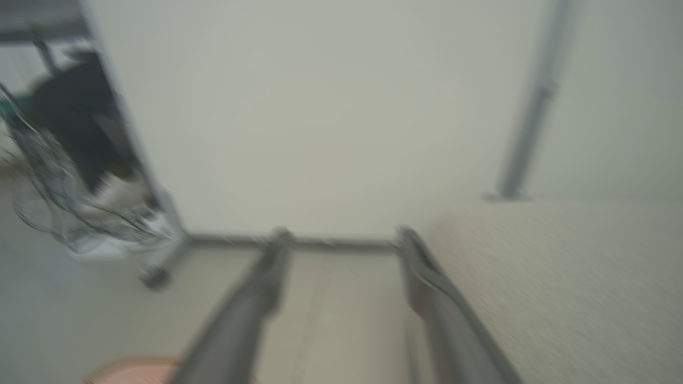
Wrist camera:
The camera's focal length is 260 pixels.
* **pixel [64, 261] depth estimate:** 882 mm
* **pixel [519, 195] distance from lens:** 691 mm
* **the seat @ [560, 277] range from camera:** 261 mm
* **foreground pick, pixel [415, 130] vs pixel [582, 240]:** Pixel [582, 240]
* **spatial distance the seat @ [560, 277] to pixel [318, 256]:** 679 mm
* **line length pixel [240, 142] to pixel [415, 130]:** 445 mm
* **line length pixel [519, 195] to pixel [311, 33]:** 647 mm
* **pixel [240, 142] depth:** 685 mm
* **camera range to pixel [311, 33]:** 545 mm
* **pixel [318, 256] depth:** 866 mm
